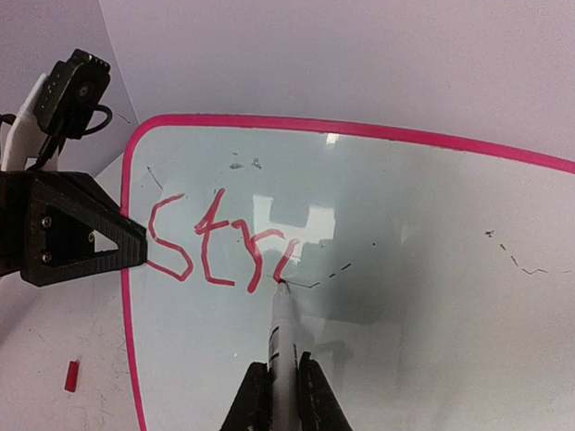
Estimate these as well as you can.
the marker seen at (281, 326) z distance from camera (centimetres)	11.2
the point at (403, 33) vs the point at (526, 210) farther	point at (403, 33)
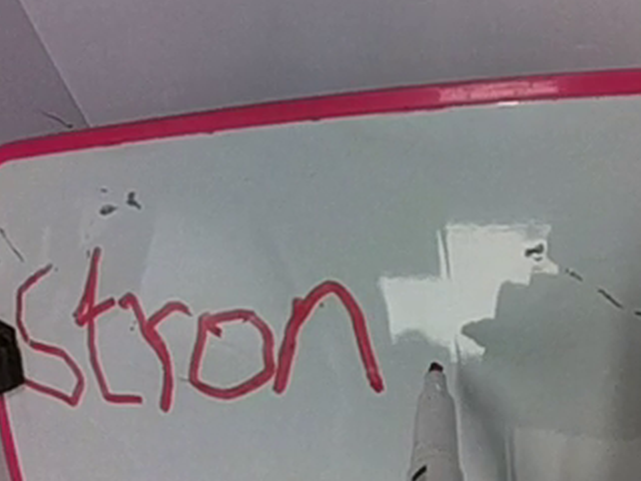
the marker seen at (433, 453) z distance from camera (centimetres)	11.5
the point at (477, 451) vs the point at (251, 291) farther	point at (251, 291)
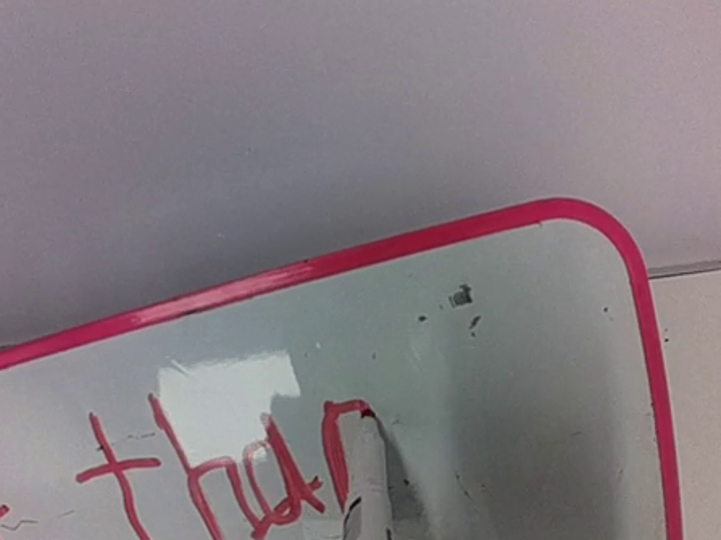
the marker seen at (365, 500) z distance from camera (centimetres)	10.8
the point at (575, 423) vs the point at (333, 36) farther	point at (333, 36)
